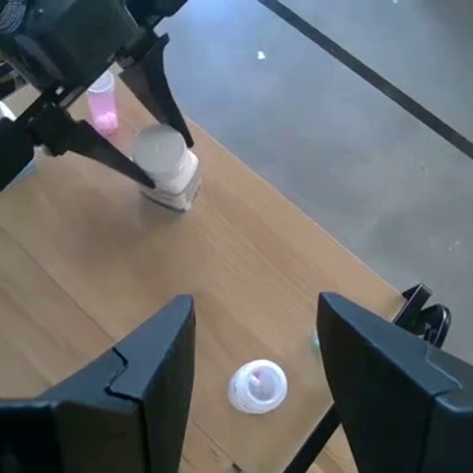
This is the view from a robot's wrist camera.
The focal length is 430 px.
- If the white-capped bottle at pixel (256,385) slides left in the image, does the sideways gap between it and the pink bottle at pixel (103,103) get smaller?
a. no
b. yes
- b. yes
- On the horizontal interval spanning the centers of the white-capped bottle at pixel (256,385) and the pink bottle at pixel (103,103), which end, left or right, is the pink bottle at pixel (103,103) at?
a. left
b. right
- a. left
